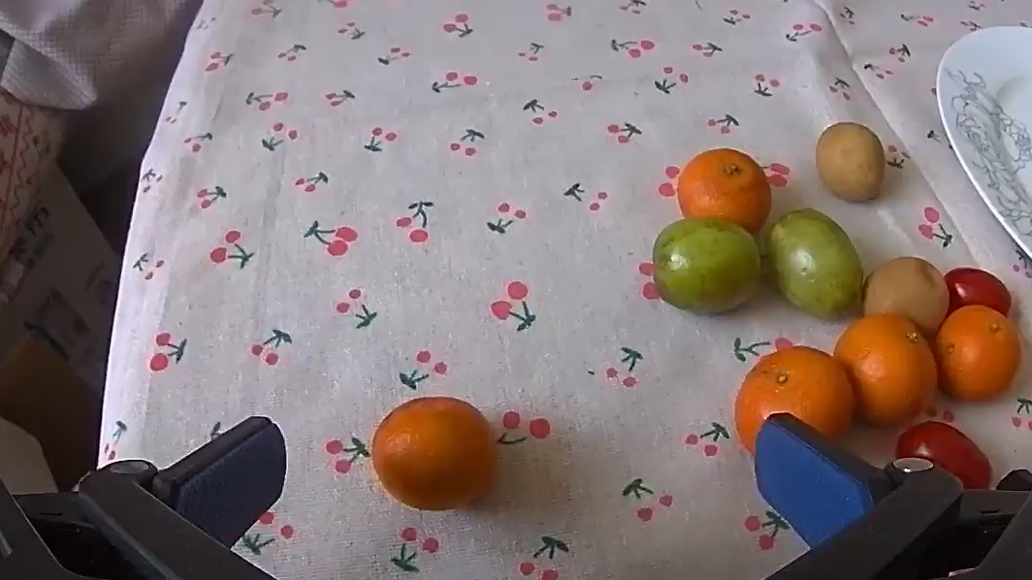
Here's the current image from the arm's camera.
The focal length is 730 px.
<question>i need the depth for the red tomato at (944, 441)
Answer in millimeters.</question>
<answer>around 169 mm</answer>
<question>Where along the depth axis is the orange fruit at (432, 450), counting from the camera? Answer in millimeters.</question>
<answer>around 165 mm</answer>
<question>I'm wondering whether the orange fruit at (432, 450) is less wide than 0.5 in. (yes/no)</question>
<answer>no</answer>
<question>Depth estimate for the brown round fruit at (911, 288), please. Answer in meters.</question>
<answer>around 0.196 m</answer>
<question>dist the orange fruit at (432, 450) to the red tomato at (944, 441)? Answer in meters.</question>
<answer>around 0.137 m</answer>
